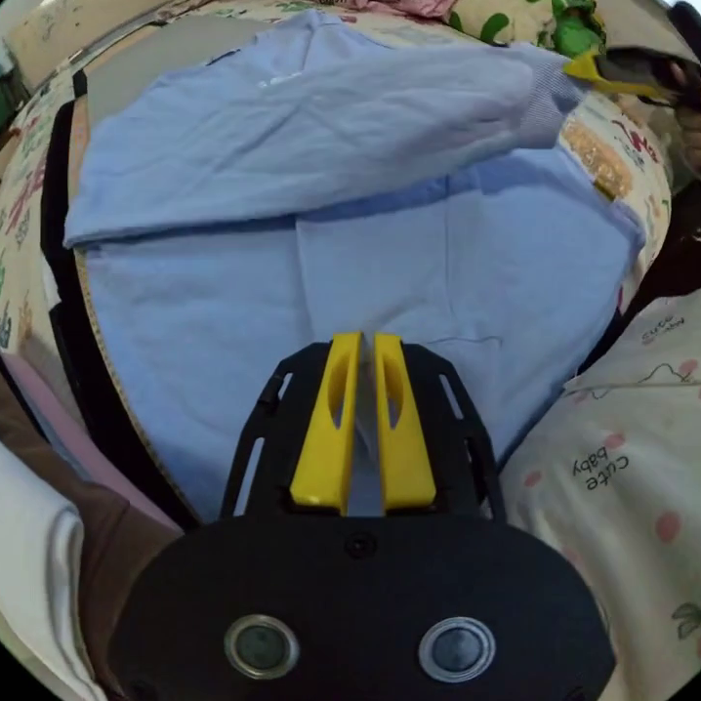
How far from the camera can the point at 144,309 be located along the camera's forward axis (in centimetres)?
22.2

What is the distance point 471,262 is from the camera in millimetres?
241

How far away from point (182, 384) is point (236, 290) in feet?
0.313

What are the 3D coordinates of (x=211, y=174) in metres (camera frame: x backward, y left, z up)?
(-0.248, 0.161, 0.195)

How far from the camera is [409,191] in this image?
0.249m

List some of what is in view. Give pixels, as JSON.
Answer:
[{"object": "light blue long sleeve", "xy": [315, 154]}, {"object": "cream pillow", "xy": [529, 13]}]

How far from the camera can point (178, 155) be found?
0.255 meters

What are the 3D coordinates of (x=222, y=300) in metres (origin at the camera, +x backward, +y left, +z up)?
(-0.226, 0.114, 0.043)

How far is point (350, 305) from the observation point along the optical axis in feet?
0.743

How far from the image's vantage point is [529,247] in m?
0.249

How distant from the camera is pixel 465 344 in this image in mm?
222

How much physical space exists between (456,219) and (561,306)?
150 mm

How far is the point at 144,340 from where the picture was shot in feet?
0.715

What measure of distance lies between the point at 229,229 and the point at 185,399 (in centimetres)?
16.2

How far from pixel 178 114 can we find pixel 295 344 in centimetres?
42.0
